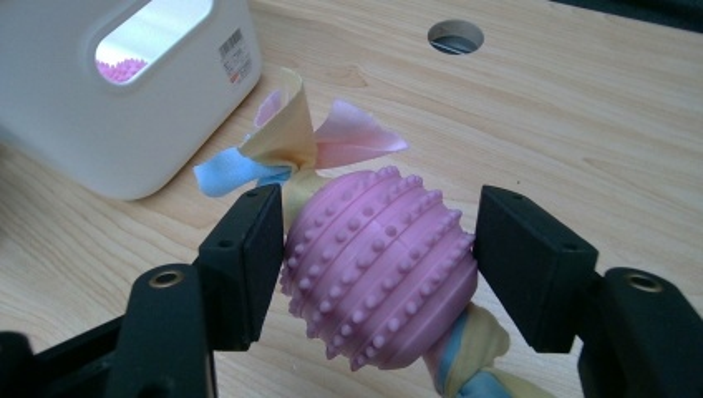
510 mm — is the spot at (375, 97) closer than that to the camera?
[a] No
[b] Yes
[b]
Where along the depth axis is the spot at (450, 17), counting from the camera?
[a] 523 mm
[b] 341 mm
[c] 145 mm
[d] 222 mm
[b]
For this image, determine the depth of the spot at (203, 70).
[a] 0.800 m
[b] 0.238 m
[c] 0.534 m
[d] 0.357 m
[b]
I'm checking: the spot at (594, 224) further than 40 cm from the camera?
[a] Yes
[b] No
[b]
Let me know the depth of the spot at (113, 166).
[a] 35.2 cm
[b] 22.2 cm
[b]
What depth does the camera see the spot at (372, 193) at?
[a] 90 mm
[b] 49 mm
[a]
